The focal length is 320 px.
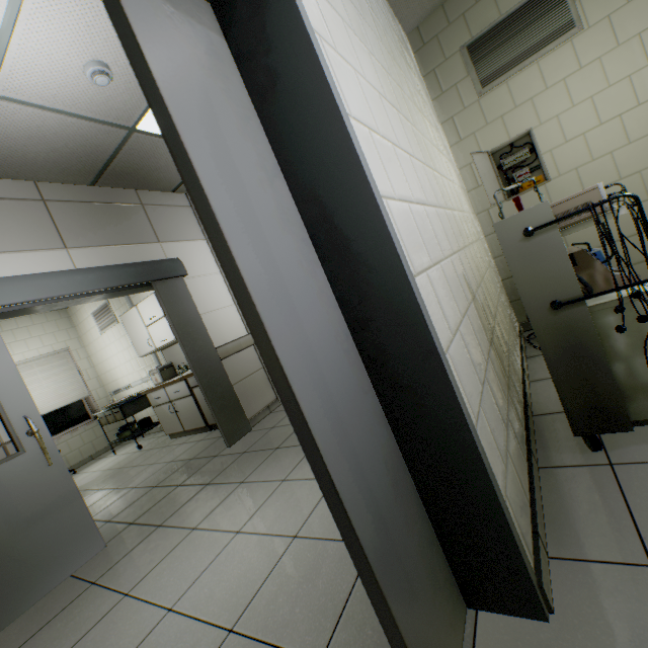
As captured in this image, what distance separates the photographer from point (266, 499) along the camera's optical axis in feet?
7.66

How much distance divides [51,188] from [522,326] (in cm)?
503

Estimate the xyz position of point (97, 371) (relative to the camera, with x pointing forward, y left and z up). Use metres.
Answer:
(7.44, 5.20, -1.08)

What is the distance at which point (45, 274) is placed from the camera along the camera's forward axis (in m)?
2.88

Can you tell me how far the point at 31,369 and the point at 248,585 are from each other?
7395 millimetres

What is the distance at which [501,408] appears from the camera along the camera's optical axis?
1401 millimetres

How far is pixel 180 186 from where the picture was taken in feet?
14.1

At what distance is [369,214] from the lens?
90 cm

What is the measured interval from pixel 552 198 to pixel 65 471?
16.0 feet

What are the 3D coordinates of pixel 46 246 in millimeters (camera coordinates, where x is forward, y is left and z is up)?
(3033, 2602, 725)

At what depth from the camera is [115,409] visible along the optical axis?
5844 mm

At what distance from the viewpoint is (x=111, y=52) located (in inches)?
87.6

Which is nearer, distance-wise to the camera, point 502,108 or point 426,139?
point 426,139

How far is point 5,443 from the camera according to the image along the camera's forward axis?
244cm

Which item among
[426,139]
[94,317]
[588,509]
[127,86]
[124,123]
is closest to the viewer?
[588,509]

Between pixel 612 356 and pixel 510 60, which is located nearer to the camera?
pixel 612 356

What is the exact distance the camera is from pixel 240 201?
802mm

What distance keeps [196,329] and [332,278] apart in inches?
132

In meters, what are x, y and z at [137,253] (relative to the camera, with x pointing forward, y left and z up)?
(3.73, 2.15, 0.81)

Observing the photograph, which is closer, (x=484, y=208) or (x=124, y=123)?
(x=124, y=123)

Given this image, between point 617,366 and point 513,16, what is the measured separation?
3.27m

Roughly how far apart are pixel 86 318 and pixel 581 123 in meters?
8.68

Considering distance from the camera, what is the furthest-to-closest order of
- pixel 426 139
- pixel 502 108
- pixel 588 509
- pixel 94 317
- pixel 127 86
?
pixel 94 317, pixel 502 108, pixel 127 86, pixel 426 139, pixel 588 509
